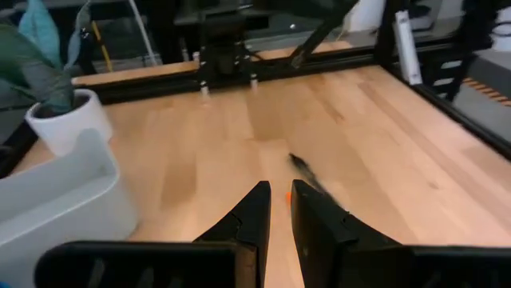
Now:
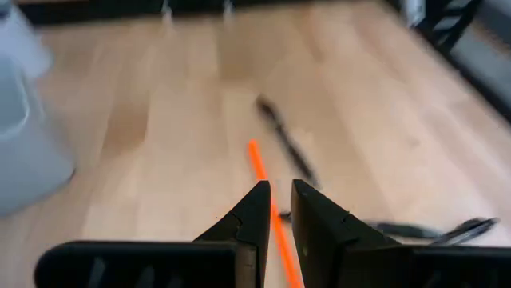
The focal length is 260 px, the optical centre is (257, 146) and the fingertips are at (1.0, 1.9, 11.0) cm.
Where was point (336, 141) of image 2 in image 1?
[363, 188]
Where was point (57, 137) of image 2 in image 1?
[128, 193]
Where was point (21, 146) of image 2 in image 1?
[104, 203]
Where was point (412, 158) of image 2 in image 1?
[436, 201]
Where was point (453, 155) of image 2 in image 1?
[474, 197]
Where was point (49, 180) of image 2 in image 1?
[121, 231]
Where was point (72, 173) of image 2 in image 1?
[136, 225]
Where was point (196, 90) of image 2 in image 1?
[234, 149]
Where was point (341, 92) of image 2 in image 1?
[361, 146]
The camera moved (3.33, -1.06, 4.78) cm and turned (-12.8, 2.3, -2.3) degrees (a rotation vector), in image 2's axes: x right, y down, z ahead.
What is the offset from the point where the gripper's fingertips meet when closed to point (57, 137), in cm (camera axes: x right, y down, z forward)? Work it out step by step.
Same point in image 1: (128, 193)
Lens distortion: small
With the camera's turn undone = (128, 193) rotated by (12.8, -2.3, 2.3) degrees = (116, 129)
Parallax in x = 116 - 57 = 59 px
Pixels from centre = 116 - 257 = -141 px
Depth = (focal length * move right - pixels from centre * move ahead) / parallax = (260 * 3.33 - (-141) * 4.78) / 59 = (865.8 - (-673.98)) / 59 = 1539.78 / 59 = 26.1 cm
Right of the camera ≈ -20.4 cm
Down from the camera ≈ -1.0 cm
From the fingertips = (right, down, depth) - fingertips = (-20.4, -1.0, 26.1) - (1.0, 1.9, 11.0) = (-21.4, -2.9, 15.1) cm
Between the fingers? no
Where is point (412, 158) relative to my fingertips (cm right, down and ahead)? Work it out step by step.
Same point in image 1: (436, 201)
Lens distortion: small, but the shift is too small to rely on once the turn is undone
Depth by eye ≈ 27.7 cm
Right of the camera ≈ 16.7 cm
Down from the camera ≈ 1.3 cm
From the fingertips = (right, down, depth) - fingertips = (16.7, 1.3, 27.7) - (1.0, 1.9, 11.0) = (15.7, -0.6, 16.7) cm
Between the fingers? no
